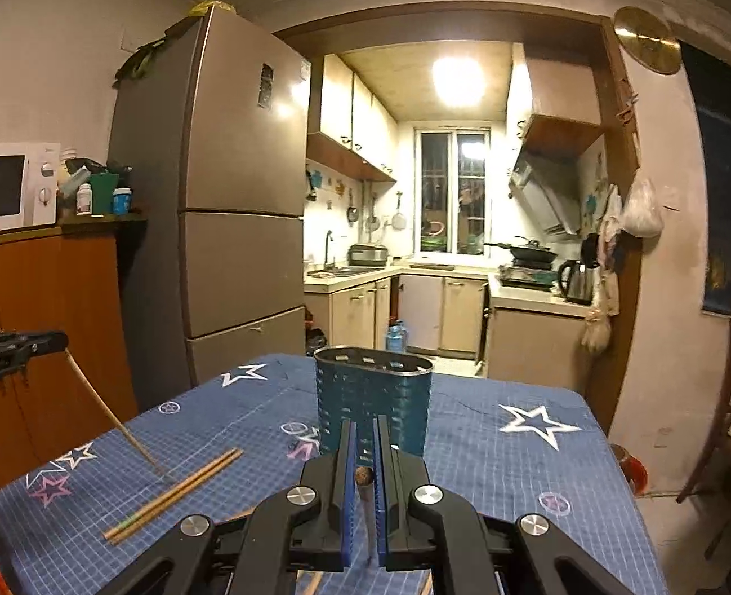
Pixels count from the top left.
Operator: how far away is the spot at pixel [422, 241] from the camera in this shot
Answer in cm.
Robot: The spot at pixel [422, 241] sits about 362.1 cm away.
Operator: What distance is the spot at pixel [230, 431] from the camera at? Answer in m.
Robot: 0.483 m or so.
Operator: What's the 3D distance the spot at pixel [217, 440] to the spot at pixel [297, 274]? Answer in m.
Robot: That's roughly 0.915 m.
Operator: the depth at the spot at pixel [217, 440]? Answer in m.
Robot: Maybe 0.454 m.
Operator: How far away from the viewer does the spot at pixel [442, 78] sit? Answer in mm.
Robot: I'd estimate 2285 mm.
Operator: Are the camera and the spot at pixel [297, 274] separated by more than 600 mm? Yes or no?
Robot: yes
